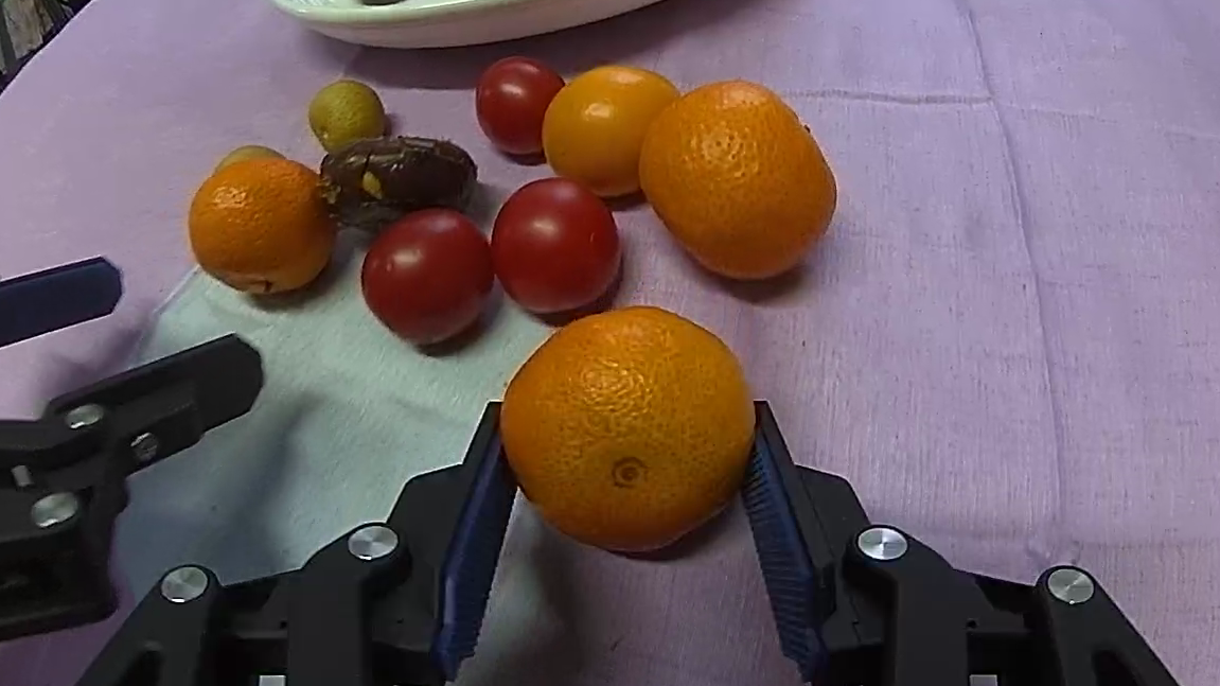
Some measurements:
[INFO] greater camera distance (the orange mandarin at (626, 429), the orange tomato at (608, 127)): orange tomato
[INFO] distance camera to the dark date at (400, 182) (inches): 5.8
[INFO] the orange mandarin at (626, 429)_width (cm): 4.1
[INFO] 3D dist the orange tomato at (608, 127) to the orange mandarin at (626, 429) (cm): 8.6
